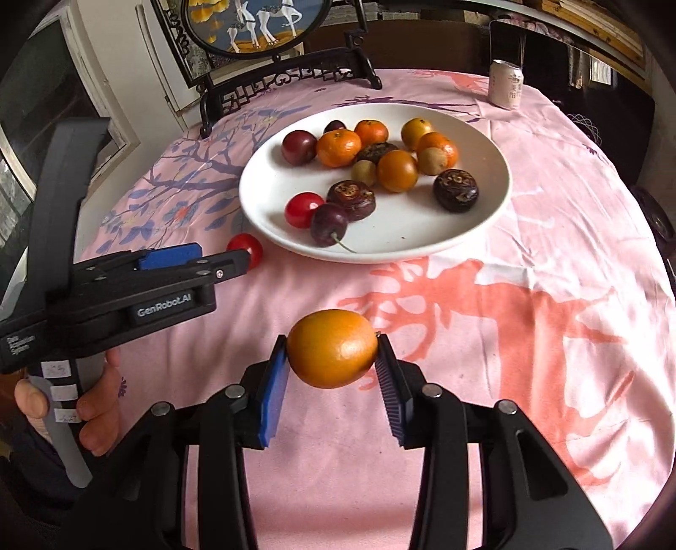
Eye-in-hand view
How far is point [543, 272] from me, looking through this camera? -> 6.0 inches
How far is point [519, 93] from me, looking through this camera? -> 11.1 inches
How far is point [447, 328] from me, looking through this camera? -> 6.0 inches
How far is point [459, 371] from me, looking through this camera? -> 5.3 inches
